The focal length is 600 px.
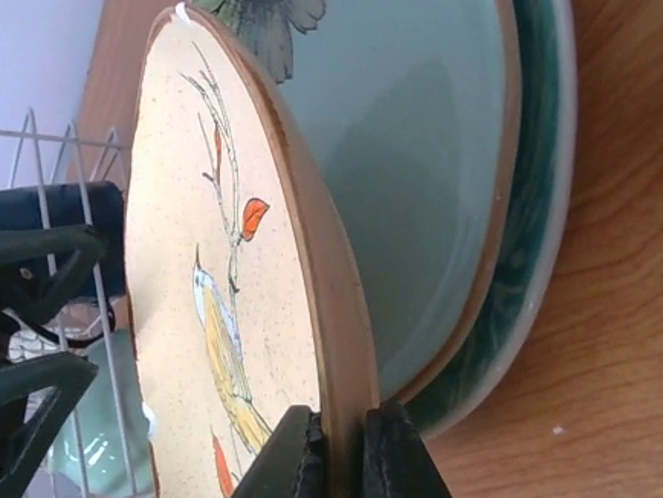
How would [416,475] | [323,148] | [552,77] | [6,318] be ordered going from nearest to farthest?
[416,475]
[552,77]
[323,148]
[6,318]

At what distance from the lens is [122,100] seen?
1.636 feet

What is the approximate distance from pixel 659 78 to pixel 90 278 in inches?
14.26

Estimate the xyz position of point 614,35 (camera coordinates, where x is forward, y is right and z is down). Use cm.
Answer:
(13.7, 6.7, -5.0)

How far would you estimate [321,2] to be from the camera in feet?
0.657

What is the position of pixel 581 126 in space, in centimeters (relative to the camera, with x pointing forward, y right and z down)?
(14.7, 6.2, -3.1)

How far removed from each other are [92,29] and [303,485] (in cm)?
58.4

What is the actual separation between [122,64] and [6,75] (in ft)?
0.556

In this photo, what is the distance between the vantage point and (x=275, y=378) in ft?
0.515

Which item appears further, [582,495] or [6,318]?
[6,318]

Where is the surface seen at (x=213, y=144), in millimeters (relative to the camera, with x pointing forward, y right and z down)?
(172, -34, -30)

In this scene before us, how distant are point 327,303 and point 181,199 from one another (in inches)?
5.21

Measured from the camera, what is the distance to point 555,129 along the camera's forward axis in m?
0.122

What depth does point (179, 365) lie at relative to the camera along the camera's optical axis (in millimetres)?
231

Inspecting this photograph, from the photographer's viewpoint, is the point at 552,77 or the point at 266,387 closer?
the point at 552,77

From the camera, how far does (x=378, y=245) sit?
17.9 centimetres

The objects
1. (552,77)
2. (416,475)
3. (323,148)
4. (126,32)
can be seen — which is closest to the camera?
(416,475)

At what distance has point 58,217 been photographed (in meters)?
0.396

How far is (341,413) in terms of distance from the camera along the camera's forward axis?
0.273 feet

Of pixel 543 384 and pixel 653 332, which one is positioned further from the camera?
pixel 543 384

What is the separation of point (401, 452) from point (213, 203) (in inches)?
4.91

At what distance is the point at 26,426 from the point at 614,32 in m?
0.257

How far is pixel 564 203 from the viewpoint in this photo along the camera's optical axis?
125 mm
